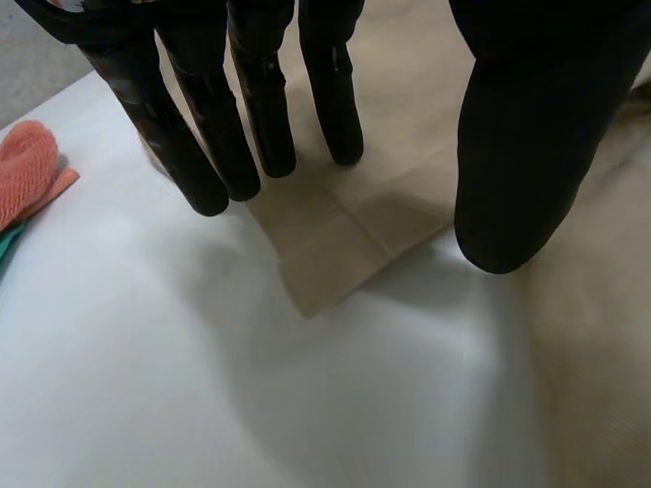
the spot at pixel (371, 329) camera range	13 centimetres.
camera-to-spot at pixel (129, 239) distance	21 centimetres.
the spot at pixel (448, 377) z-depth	12 centimetres.
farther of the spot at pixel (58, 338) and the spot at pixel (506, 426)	The spot at pixel (58, 338).
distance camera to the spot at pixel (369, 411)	11 centimetres.
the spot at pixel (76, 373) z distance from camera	16 centimetres.
